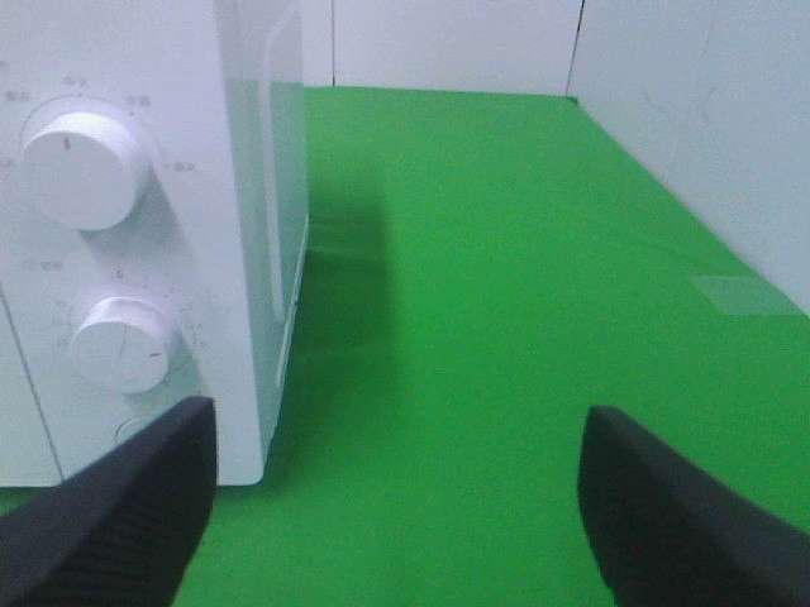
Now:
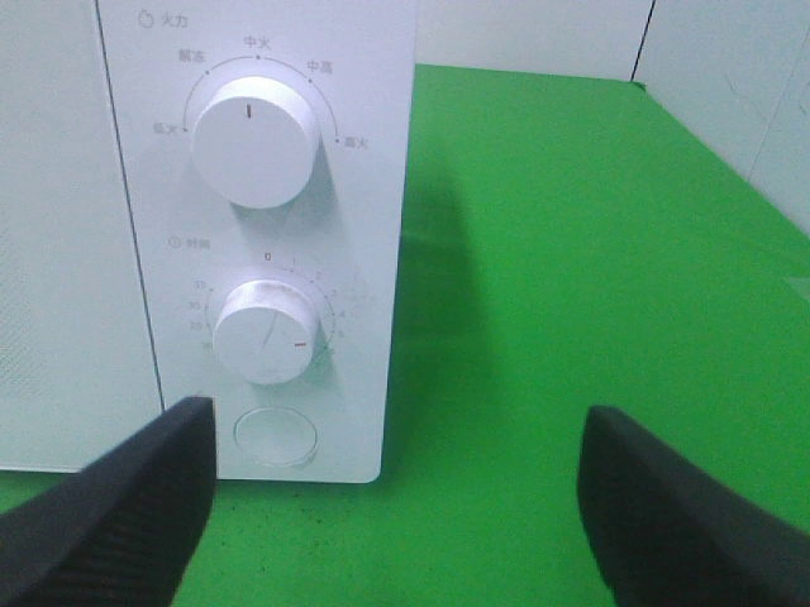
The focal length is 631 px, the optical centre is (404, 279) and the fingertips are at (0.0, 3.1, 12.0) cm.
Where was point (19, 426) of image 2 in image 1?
out of view
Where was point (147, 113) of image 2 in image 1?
out of view
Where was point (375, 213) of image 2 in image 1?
[215, 230]
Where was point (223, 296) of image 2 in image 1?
[83, 313]
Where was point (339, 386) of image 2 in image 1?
[210, 393]
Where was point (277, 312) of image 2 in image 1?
[127, 325]
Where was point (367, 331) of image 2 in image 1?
[227, 341]
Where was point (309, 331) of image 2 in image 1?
[162, 342]
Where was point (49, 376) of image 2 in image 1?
out of view
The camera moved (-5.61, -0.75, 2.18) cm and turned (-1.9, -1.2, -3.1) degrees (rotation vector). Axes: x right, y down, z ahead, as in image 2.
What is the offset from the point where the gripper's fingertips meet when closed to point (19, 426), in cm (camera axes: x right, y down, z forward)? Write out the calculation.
Match in image 1: out of view, so can't triangulate
Depth: about 27.3 cm
Right of the camera: about -16.5 cm
Down from the camera: about 6.3 cm
From the fingertips = (right, down, depth) - fingertips = (-16.5, 6.3, 27.3) - (0.0, 3.1, 12.0) = (-16.5, 3.2, 15.3) cm
Would the fingertips close on that exact spot? no
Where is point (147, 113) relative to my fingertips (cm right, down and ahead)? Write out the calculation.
Match in image 1: out of view, so can't triangulate
Depth: about 20.4 cm
Right of the camera = (x - centre x) * depth / focal length = (147 - 404) * 20.4 / 631 = -8.3 cm
Down from the camera = (y - centre y) * depth / focal length = (113 - 279) * 20.4 / 631 = -5.4 cm
From the fingertips = (right, down, depth) - fingertips = (-8.3, -5.4, 20.4) - (0.0, 3.1, 12.0) = (-8.3, -8.5, 8.4) cm
Would the fingertips close on that exact spot? no
